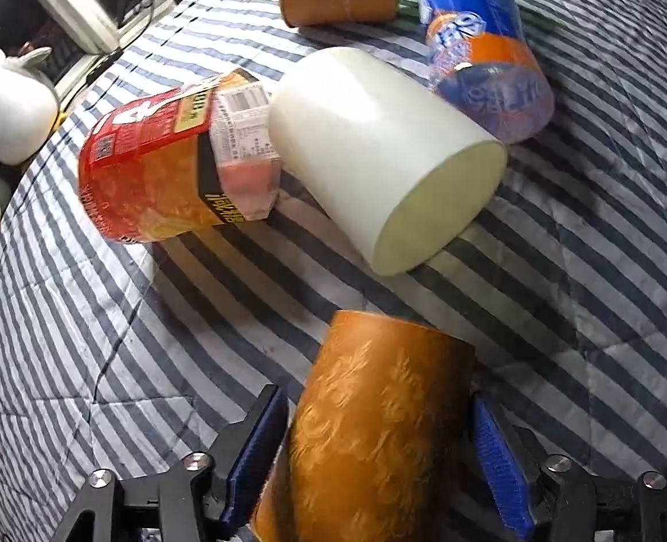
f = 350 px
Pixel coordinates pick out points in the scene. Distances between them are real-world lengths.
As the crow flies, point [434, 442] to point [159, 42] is 46.3 centimeters.
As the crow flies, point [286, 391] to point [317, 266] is 6.5 centimeters.
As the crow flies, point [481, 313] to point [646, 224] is 12.4 centimeters.
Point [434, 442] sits 9.0 centimeters from the camera.
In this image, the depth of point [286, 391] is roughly 16.7 centimeters.
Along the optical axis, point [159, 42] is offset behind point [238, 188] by 17.0 centimeters.
